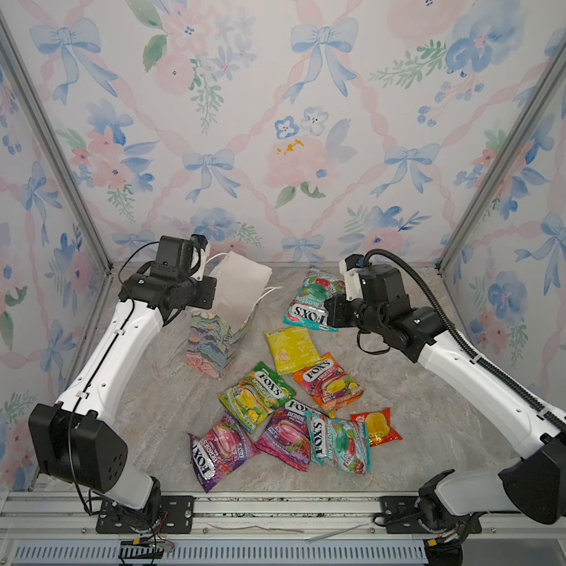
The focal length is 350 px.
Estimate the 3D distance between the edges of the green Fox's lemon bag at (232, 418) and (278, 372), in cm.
17.3
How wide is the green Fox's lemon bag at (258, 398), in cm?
11.0
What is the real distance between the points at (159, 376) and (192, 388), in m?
0.101
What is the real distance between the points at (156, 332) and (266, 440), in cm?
44.4
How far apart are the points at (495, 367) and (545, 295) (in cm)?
50.9
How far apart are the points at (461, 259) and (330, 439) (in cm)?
78.2
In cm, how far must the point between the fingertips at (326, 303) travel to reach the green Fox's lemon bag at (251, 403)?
31.5
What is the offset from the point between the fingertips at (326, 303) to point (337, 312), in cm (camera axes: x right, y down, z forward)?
0.1, 1.9, -10.6
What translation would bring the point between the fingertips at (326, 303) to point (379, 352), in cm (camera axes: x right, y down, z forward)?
7.5, 9.3, -13.3
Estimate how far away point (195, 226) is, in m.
1.151
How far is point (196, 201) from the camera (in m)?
1.082
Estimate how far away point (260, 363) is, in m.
0.983
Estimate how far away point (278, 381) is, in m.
0.942
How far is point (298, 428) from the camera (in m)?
0.841
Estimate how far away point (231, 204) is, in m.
1.086
